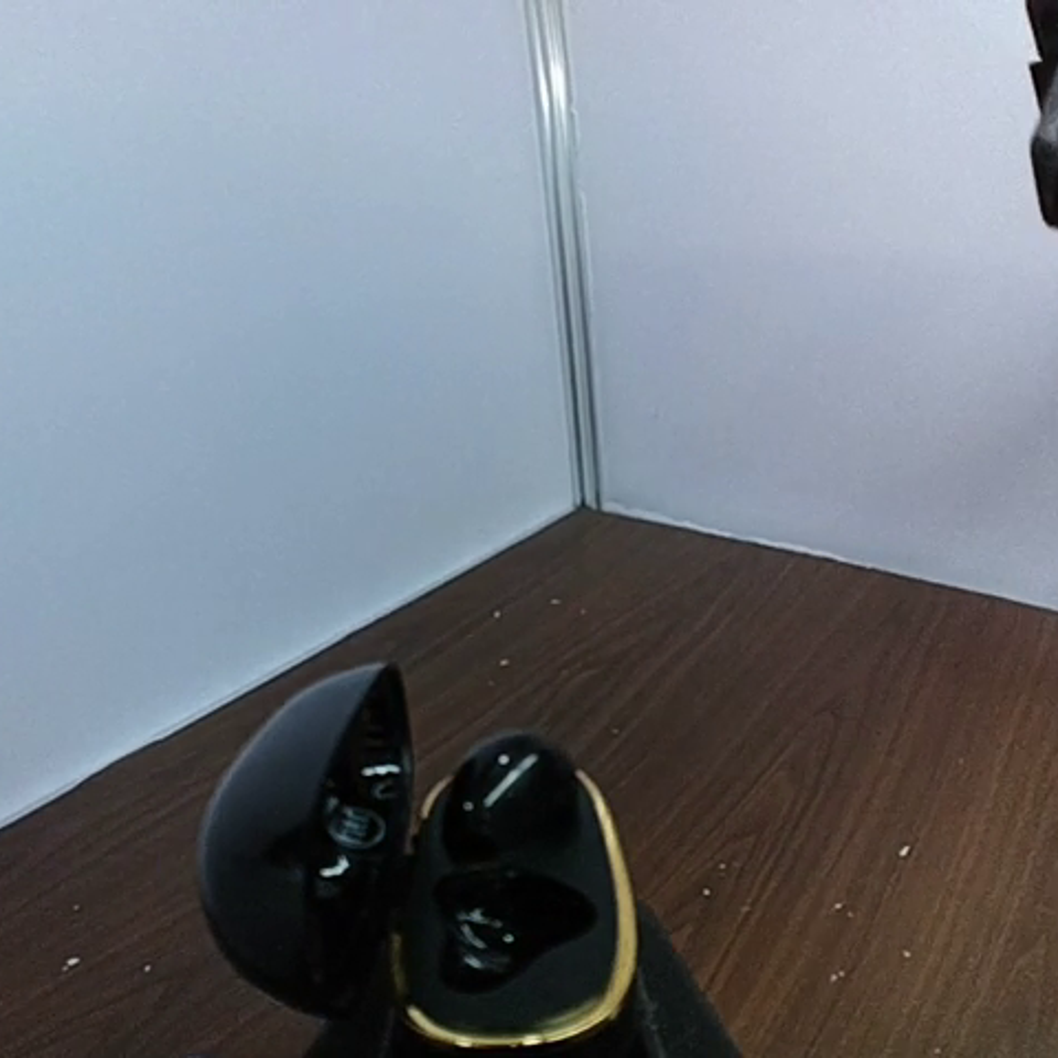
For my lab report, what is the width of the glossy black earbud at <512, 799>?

1.6 cm

